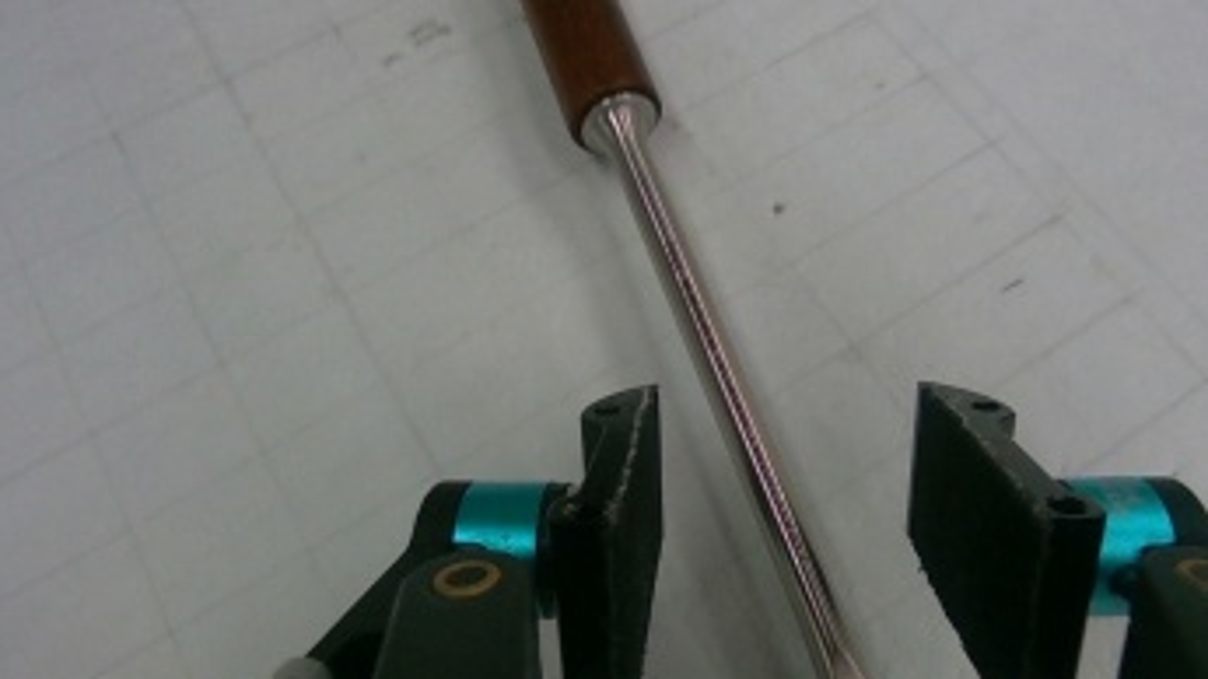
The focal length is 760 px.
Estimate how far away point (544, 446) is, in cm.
12.9
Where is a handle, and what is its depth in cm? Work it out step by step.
Position in the image: (572, 54)
Edge pixels: (550, 74), (631, 41)
Size in pixels = √((631 − 550)² + (74 − 41)²) = 87 px
Physical size ≈ 1.6 cm
Depth = focal length × physical size ÷ size in pixels = 760 × 1.6 ÷ 87 = 14.0 cm
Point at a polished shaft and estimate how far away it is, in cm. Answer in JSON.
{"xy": [621, 120], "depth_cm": 13.7}
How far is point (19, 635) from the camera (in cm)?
12.0
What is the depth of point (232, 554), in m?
0.12
